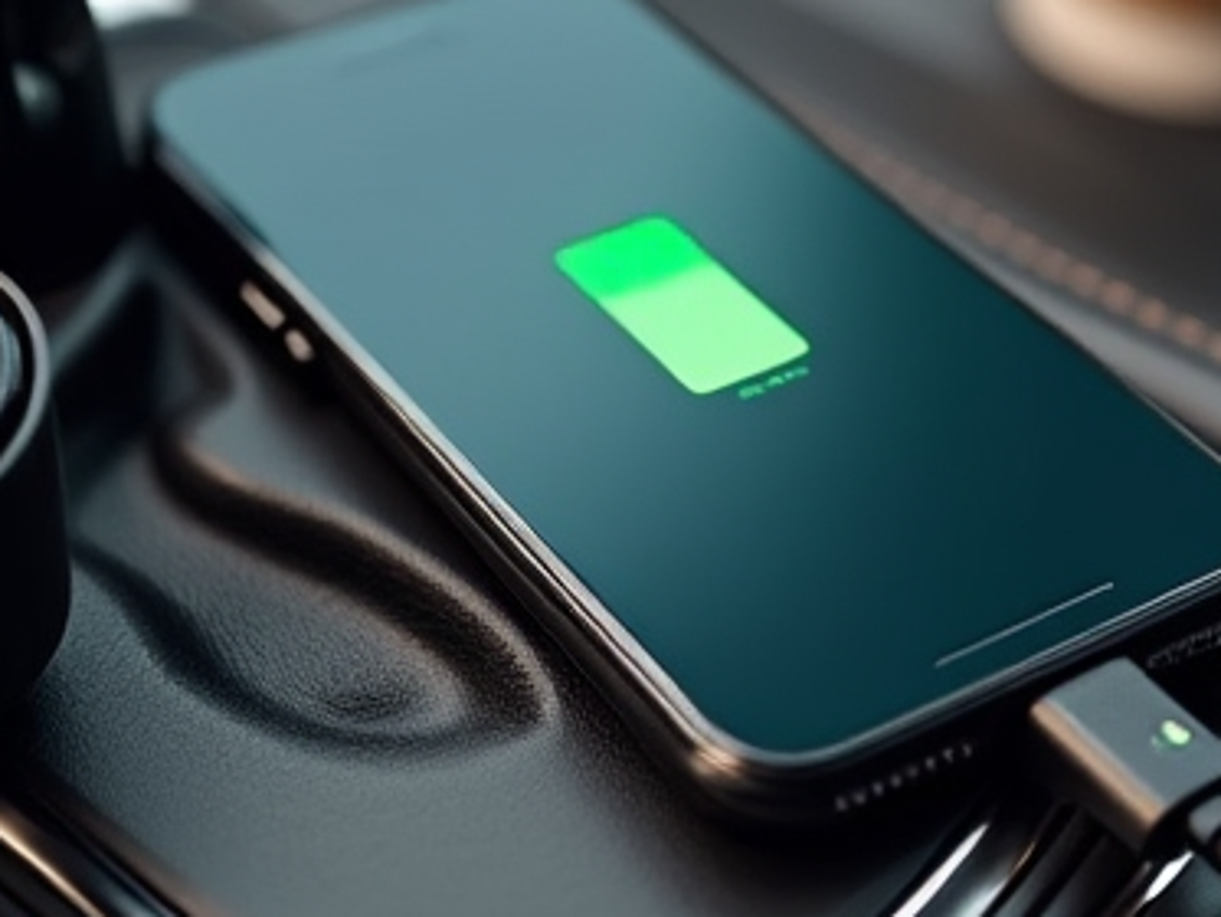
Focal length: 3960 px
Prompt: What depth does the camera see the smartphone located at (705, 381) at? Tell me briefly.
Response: Measured from the camera, the smartphone located at (705, 381) is 0.466 m away.

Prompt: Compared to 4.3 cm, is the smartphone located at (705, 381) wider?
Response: yes

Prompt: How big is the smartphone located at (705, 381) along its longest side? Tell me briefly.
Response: The actual length of the smartphone located at (705, 381) is close to 0.133 m.

